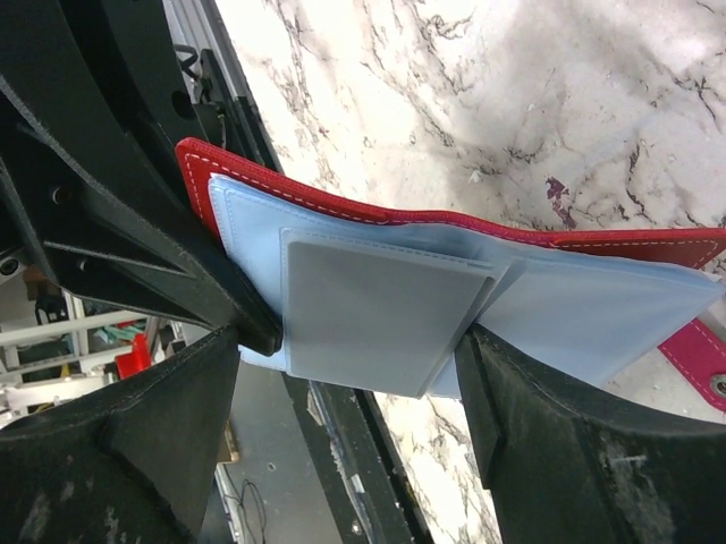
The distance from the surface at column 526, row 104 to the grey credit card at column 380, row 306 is 13cm.
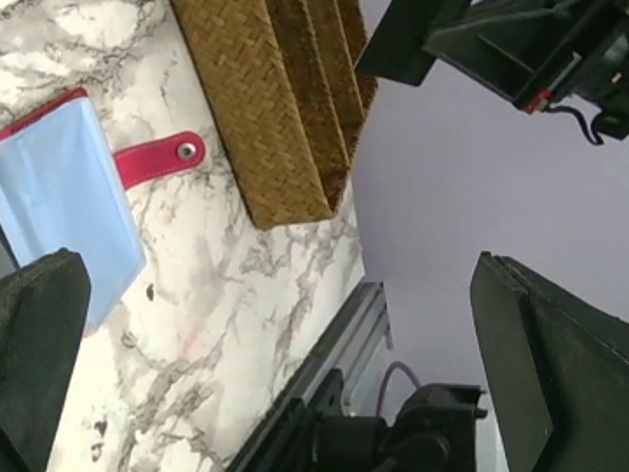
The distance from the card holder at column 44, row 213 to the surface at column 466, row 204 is 60cm.
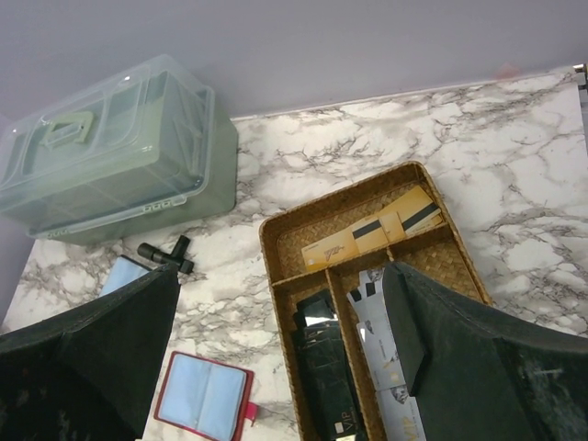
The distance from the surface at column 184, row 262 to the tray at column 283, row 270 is 19cm.
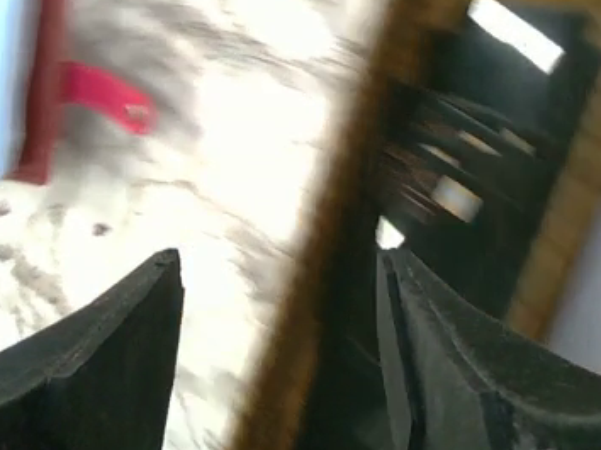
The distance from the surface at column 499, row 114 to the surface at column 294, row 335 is 12cm.
